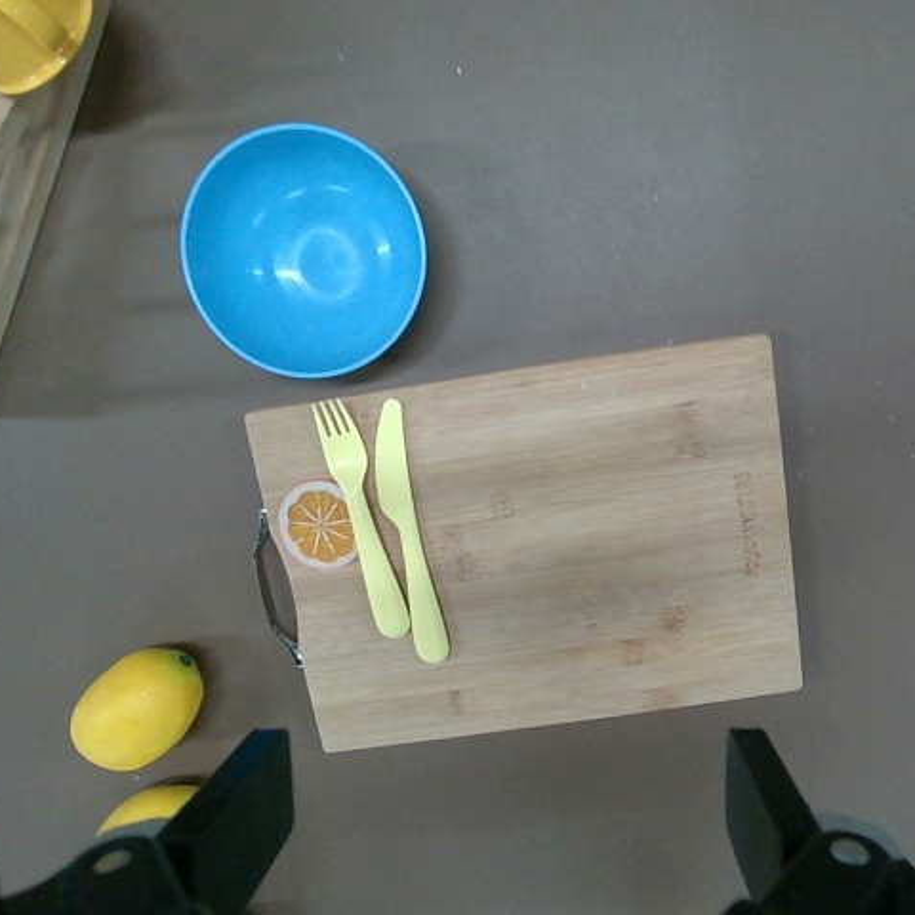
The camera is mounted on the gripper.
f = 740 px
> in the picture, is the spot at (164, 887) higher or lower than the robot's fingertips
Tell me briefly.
The spot at (164, 887) is lower in the picture.
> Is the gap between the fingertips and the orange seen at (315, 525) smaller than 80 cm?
yes
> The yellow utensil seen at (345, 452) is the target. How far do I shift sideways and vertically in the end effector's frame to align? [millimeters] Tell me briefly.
It's 121 mm left and 44 mm up.
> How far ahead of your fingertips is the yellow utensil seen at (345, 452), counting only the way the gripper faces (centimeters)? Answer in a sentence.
Measured along the approach axis, the fingertips are short of the yellow utensil seen at (345, 452) by 29.9 cm.
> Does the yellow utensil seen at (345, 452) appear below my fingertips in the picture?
No.
